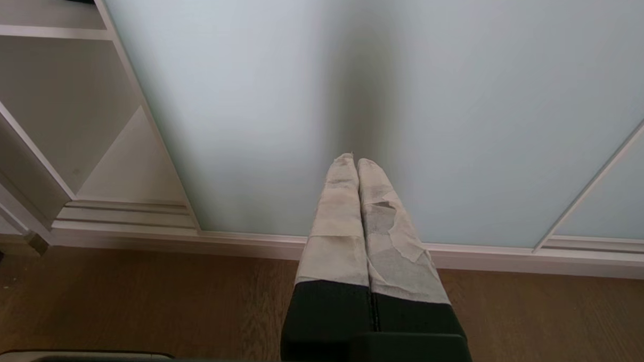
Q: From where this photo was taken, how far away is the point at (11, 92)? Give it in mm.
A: 725mm
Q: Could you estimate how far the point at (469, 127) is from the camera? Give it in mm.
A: 587mm
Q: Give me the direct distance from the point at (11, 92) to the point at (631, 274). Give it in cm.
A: 151.7cm
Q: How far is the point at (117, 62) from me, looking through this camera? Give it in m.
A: 1.040m
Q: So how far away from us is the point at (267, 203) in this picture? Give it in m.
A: 0.753m
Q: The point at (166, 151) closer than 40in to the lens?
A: yes
